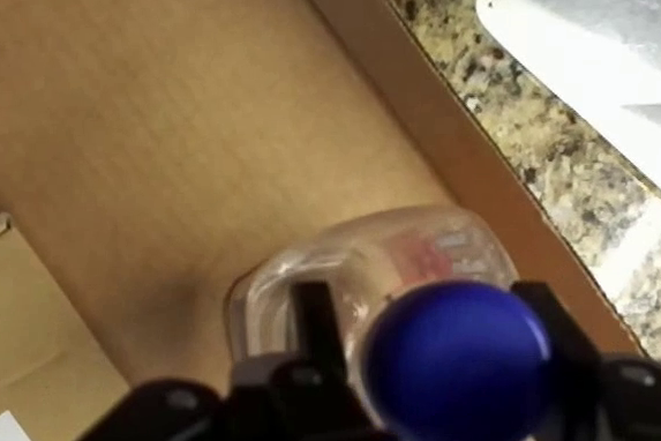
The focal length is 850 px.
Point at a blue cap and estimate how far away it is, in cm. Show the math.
Location: (456, 375)
Opposite edges: (363, 371), (550, 371)
Size in pixels = 550 − 363 = 187 px
Physical size ≈ 3.2 cm
Depth = focal length × physical size ÷ size in pixels = 850 × 3.2 ÷ 187 = 14.5 cm
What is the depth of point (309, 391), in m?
0.12
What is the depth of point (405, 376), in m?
0.15
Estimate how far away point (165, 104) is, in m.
0.32
